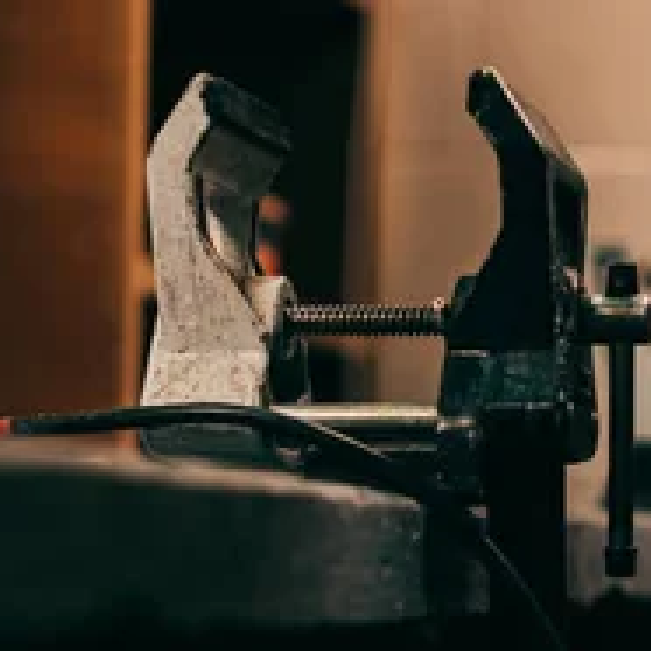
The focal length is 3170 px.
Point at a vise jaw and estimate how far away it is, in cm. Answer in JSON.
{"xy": [526, 288], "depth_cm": 111.0}
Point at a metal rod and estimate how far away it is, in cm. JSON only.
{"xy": [621, 463], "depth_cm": 115.6}
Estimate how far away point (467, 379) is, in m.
1.097
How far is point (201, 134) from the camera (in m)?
1.228
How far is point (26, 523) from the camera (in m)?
0.769
